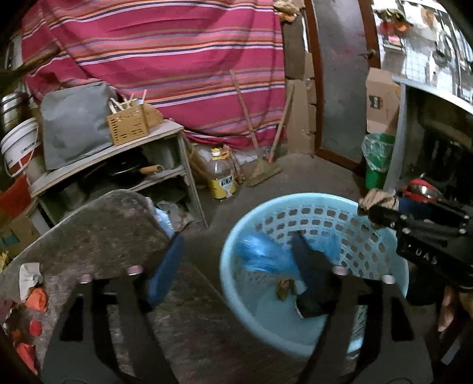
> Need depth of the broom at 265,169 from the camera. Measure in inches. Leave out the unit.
52.7
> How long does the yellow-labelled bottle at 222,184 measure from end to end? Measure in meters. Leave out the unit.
0.306
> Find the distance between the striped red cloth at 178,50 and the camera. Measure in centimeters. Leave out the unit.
81.6
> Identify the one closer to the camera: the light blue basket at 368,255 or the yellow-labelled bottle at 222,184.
light blue basket
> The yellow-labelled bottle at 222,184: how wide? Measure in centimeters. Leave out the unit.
14.4
